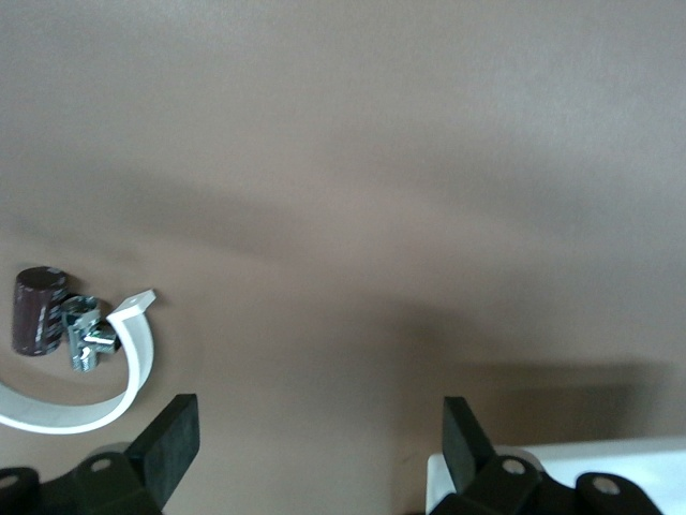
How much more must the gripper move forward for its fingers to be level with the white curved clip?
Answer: 16.9 cm
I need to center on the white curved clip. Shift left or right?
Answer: Left
